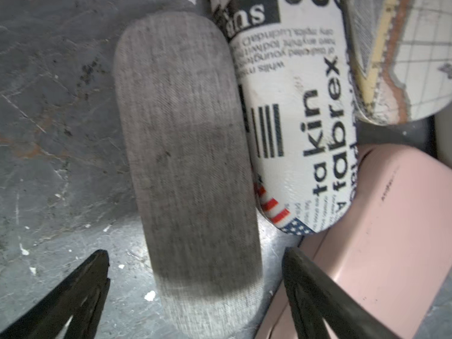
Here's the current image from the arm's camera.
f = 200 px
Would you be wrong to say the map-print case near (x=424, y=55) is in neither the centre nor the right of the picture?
Yes
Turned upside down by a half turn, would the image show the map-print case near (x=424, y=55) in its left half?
Yes
